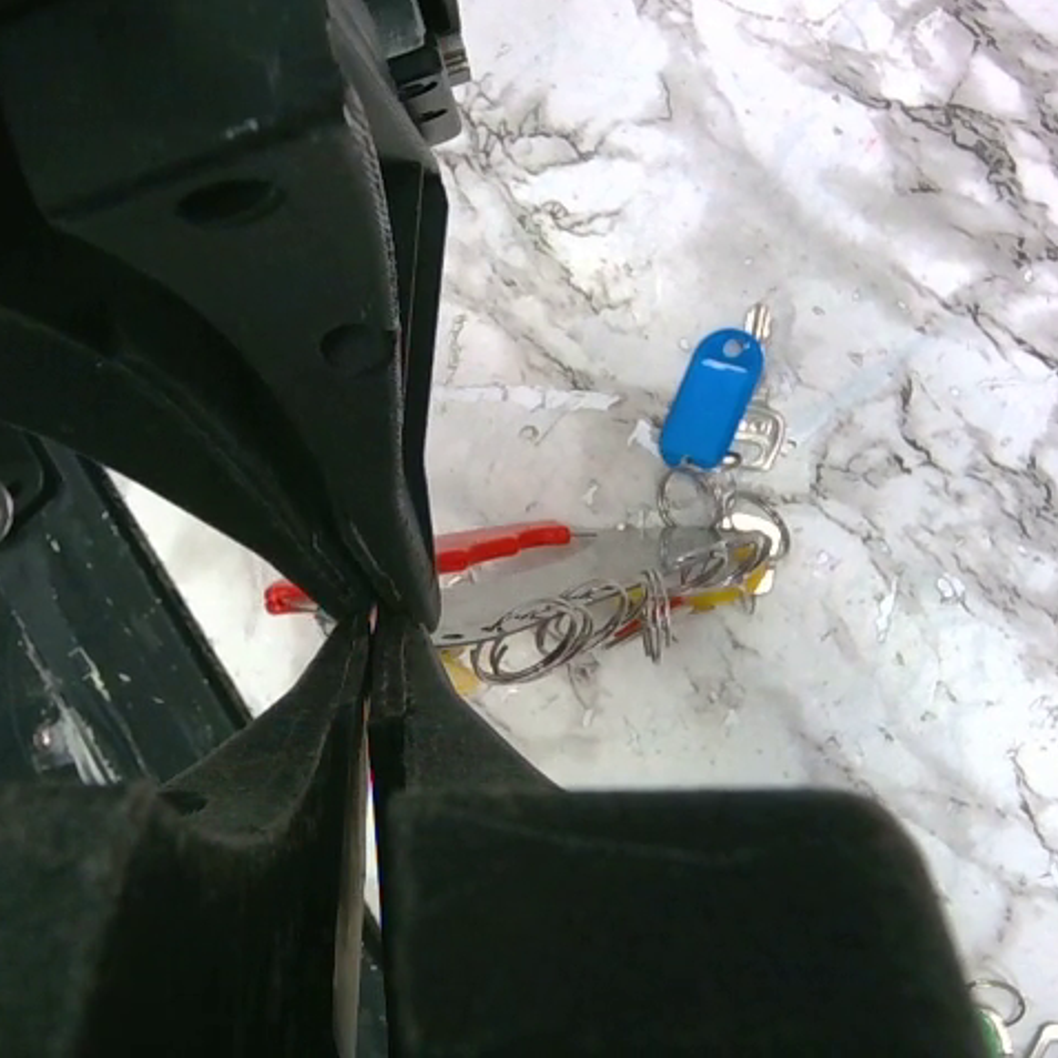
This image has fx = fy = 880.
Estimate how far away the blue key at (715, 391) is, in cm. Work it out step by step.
Physical size ≈ 4.5 cm
Opposite edges: (684, 464), (741, 331)
Size in pixels = √((741 - 684)² + (464 - 331)²) = 145 px
Distance = focal length · physical size / size in pixels = 880 · 4.5 / 145 = 27.3 cm
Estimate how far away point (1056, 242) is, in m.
0.249
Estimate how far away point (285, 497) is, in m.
0.116
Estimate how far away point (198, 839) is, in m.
0.038
